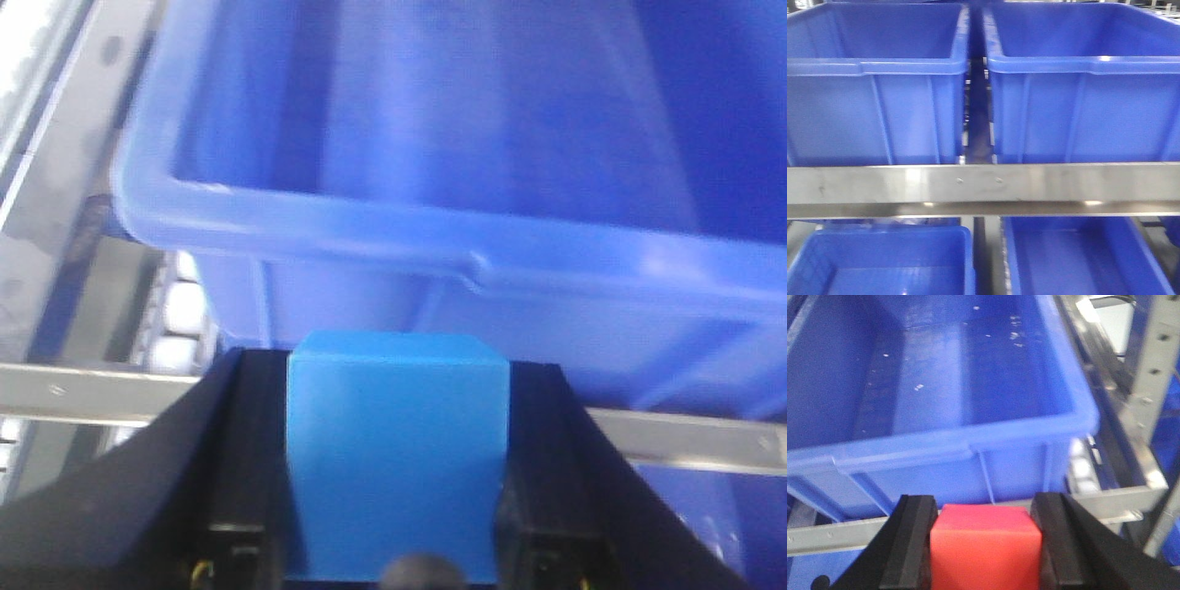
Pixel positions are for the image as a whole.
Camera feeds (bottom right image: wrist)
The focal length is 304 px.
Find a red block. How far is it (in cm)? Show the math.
Pixel: (985, 547)
Edges: (930, 546), (1041, 546)
Apparent size = 1041 - 930 = 111 px
Actual size ≈ 3.1 cm
Depth = focal length · actual size / apparent size = 304 · 3.1 / 111 = 8.5 cm
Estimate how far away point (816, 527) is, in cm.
41.1
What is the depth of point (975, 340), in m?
0.641
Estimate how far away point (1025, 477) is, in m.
0.368
